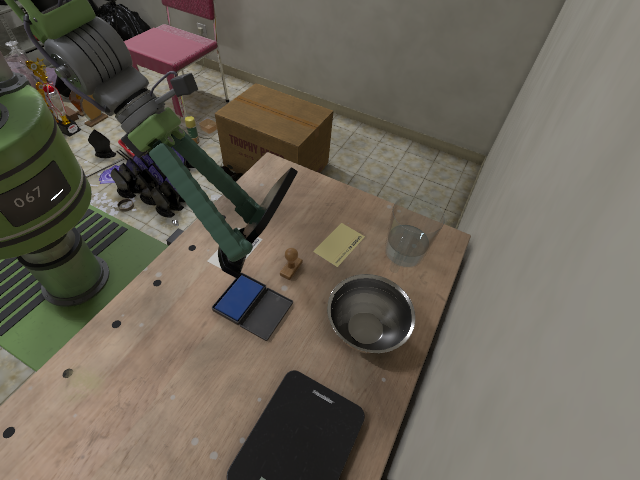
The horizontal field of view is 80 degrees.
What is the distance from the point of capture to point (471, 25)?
6.749 ft

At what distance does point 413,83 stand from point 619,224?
2.44 meters

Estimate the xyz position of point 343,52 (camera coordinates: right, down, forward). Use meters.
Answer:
(0.156, -1.242, 2.513)

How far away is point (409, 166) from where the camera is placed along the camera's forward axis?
2.52 meters

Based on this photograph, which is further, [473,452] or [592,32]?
[592,32]

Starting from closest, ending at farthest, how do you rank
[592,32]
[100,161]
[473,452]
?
1. [473,452]
2. [592,32]
3. [100,161]

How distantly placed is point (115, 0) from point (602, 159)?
3659mm

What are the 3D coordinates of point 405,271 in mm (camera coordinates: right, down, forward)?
(212, 78, 939)

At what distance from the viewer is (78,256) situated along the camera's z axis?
1.10 meters

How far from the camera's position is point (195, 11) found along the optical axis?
2.40 meters

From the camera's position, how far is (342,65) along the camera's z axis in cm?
257.9

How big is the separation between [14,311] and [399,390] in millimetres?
1160

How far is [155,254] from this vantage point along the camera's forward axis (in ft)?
4.32

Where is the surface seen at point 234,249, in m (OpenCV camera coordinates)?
(-0.128, 0.014, 0.568)

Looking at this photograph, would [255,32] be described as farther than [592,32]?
Yes

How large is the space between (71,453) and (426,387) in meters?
0.63

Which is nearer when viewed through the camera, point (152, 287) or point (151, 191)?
point (152, 287)

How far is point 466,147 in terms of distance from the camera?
100.22 inches

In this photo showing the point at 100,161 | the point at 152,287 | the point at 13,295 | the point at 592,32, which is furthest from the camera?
the point at 100,161

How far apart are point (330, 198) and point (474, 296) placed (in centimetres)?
55.2

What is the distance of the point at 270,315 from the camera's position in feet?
2.75

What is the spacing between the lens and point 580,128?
443 mm

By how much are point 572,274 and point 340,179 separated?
2157 millimetres
